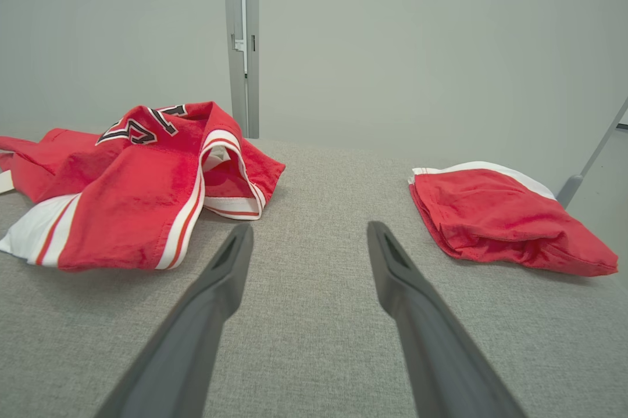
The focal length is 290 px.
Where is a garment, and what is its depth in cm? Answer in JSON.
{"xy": [122, 184], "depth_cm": 21.9}
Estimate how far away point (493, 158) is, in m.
0.82
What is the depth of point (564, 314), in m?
0.23
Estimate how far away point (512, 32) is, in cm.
64.7
